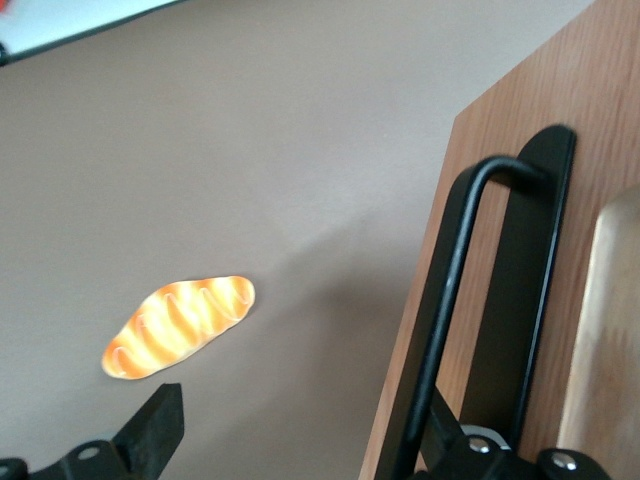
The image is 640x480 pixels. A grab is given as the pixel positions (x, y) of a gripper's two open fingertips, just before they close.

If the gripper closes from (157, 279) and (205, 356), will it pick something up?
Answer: Yes

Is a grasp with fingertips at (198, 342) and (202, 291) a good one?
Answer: No

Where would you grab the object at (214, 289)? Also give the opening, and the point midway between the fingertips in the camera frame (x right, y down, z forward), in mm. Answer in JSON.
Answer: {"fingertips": [[152, 279], [208, 358]], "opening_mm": 84, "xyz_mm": [-124, 64, 337]}

